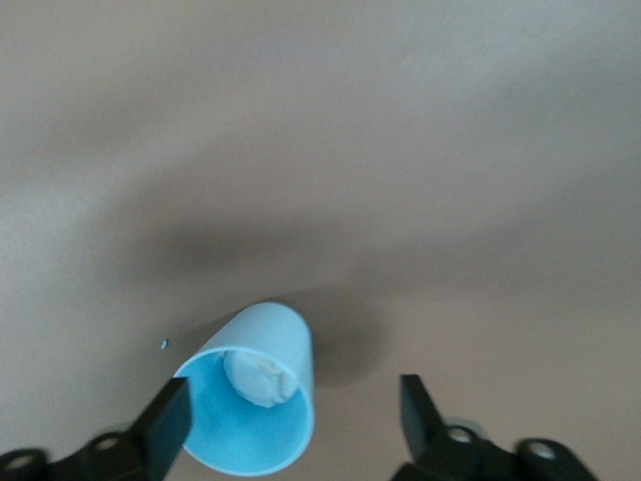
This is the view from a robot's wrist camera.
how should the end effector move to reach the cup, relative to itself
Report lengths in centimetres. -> left by 3.2 cm, down by 4.9 cm, forward by 3.6 cm
